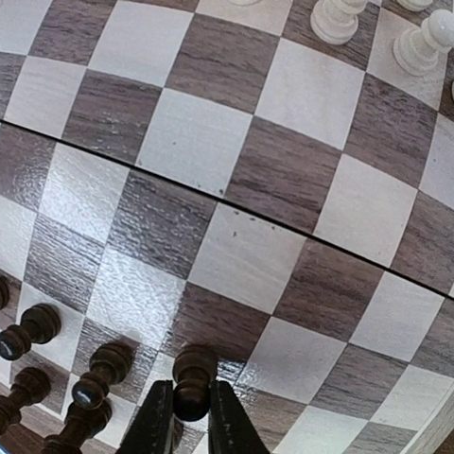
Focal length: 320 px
- gripper to the pale chessmen located at (334, 19) move?? left right up down fwd back
Reply in plain English.
- Shift 1.7 in right, 4.5 in up and 1.3 in forward.
